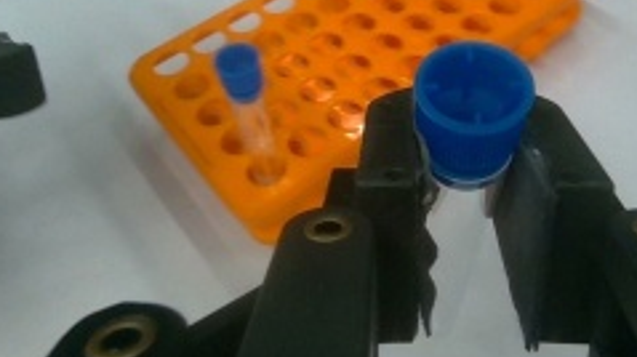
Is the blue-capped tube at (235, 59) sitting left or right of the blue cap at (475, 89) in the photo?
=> left
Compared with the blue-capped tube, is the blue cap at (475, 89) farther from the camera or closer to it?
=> closer
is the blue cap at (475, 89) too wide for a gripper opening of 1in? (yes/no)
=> no
